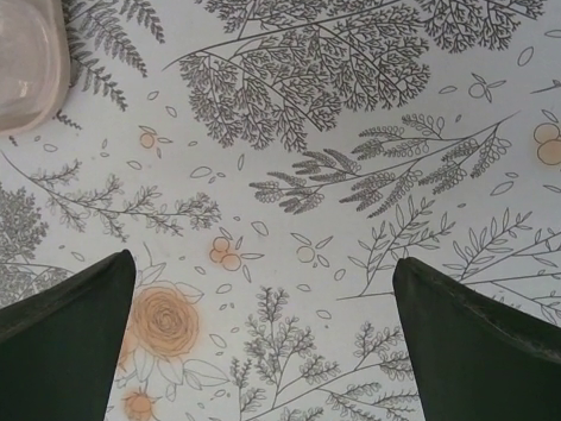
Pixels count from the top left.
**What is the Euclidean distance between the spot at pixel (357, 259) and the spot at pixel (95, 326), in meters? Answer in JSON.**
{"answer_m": 0.122}

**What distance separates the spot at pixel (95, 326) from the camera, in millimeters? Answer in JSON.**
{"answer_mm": 117}

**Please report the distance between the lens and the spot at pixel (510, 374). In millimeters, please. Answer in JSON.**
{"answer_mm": 80}

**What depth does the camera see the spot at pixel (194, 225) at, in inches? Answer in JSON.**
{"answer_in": 8.9}

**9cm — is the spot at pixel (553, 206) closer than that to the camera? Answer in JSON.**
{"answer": false}

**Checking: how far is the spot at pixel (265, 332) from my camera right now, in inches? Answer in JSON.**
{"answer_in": 8.9}

